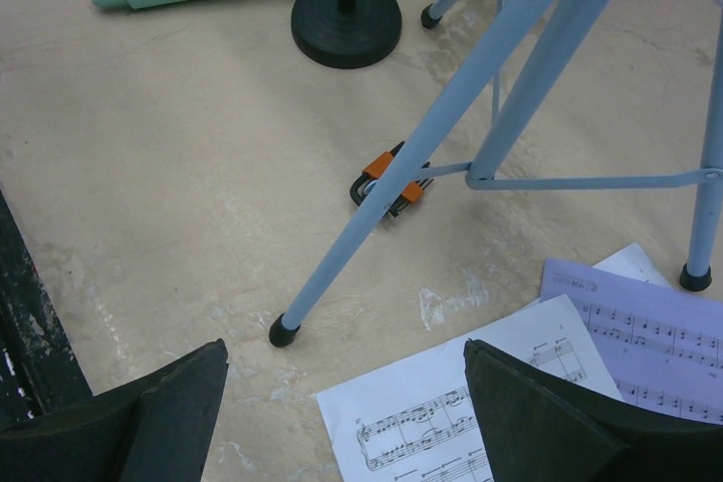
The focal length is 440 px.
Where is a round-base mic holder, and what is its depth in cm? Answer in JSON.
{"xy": [345, 30], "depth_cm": 41.3}
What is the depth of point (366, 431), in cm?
30.9
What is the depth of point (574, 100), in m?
0.413
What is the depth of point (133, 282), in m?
0.344
